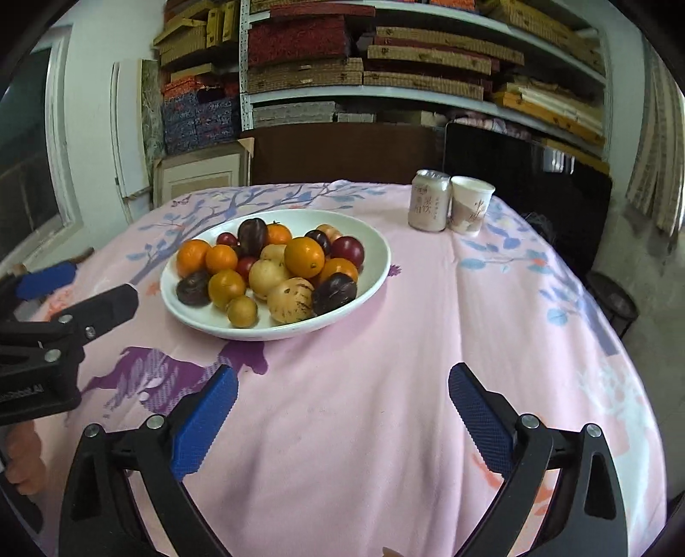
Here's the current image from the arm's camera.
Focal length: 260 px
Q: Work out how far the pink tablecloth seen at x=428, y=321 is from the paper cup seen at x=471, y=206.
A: 0.226 m
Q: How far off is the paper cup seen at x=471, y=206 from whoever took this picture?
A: 0.353 m
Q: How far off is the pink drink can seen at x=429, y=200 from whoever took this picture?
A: 0.369 m
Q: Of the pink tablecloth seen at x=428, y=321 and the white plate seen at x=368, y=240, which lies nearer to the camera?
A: The pink tablecloth
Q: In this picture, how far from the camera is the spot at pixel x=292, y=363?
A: 0.203 m
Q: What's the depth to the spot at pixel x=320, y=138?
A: 1.020 m
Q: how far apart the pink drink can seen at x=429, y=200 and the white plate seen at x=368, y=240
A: 0.137 m
